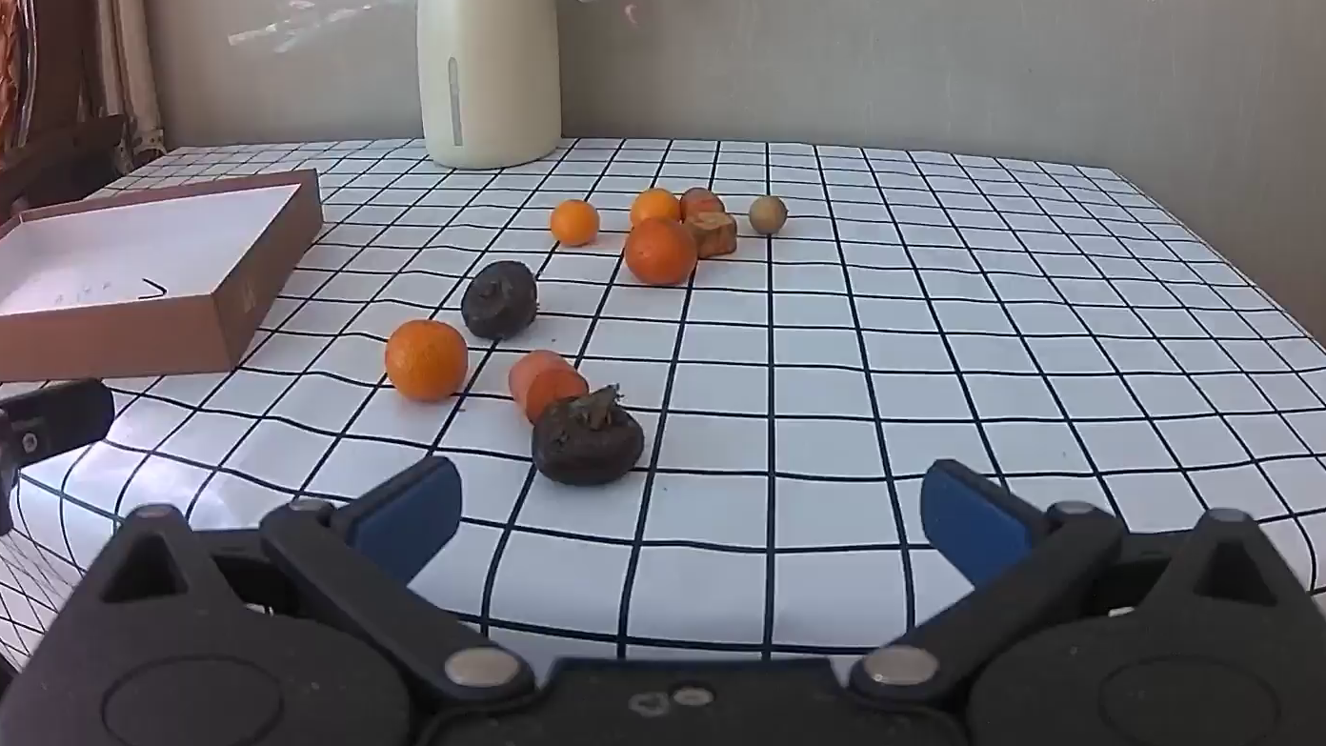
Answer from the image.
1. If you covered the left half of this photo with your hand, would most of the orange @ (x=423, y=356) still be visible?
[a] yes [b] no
[b]
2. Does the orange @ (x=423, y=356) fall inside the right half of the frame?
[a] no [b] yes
[a]
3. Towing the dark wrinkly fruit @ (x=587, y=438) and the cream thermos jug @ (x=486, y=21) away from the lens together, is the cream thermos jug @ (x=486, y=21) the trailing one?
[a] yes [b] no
[b]
